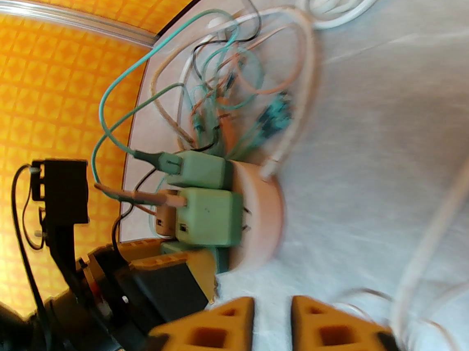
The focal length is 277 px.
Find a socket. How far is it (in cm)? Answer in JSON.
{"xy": [262, 218], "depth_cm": 20.2}
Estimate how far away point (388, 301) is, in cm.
14.1
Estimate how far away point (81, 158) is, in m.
0.586
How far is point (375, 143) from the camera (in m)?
0.170
